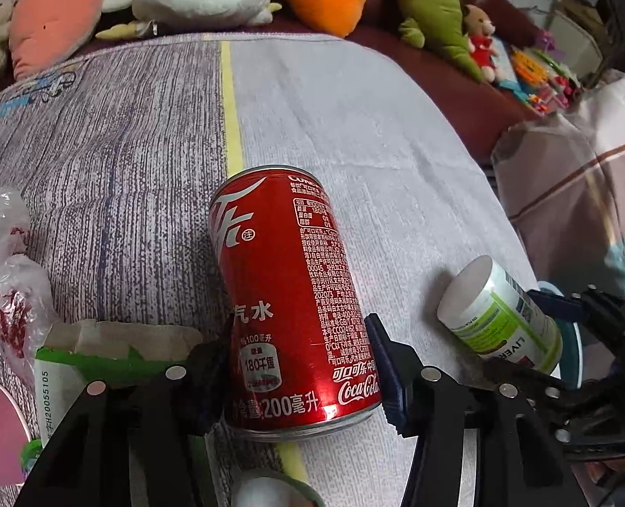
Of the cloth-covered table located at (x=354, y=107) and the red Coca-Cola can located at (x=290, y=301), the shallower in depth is the red Coca-Cola can.
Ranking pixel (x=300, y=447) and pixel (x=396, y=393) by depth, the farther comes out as pixel (x=300, y=447).
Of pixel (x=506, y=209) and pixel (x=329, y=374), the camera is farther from pixel (x=506, y=209).
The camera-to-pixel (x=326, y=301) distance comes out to 86 millimetres.
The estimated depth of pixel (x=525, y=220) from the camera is 399 millimetres.
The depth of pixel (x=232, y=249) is 93 millimetres.
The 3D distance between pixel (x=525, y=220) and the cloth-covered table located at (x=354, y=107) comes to 398 millimetres.
